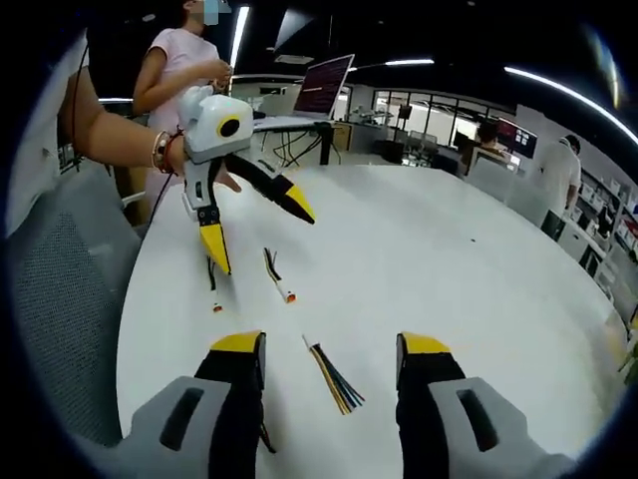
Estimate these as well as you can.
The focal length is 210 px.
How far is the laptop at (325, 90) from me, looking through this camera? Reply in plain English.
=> By my estimate, the laptop at (325, 90) is 56.3 centimetres from the camera.
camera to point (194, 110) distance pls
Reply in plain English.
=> The z-distance from the camera to point (194, 110) is 15.0 centimetres.
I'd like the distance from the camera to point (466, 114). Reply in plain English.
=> The distance between the camera and point (466, 114) comes out to 387.5 centimetres.
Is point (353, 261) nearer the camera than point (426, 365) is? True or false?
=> False
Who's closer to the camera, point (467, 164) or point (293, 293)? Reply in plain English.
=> Checking point (467, 164) against point (293, 293), the one with less depth is point (293, 293).
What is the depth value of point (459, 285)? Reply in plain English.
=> The distance from the camera to point (459, 285) is 25.1 centimetres.
